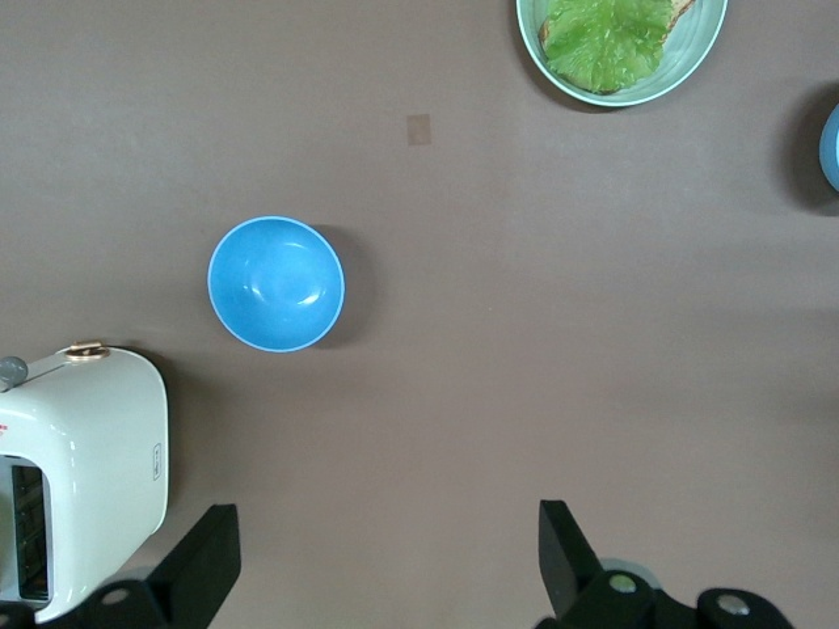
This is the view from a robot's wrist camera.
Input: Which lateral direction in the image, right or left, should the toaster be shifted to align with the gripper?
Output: right
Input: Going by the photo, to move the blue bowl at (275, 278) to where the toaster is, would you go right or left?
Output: left
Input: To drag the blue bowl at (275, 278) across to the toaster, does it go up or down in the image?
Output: down
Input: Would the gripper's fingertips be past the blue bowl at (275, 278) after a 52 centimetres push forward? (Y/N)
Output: Y.
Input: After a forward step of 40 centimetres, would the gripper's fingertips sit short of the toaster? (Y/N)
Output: N.
